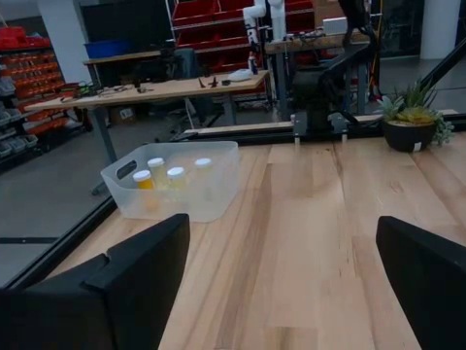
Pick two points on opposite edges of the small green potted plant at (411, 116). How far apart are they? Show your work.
True span ~ 11.9 cm
Edge pixels: (401, 93), (425, 146)
Span in pixels = sqrt((425 - 401)**2 + (146 - 93)**2) = 58 px
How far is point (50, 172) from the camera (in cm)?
335.1
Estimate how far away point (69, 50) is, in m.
4.294
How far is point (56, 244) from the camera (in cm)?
45.0
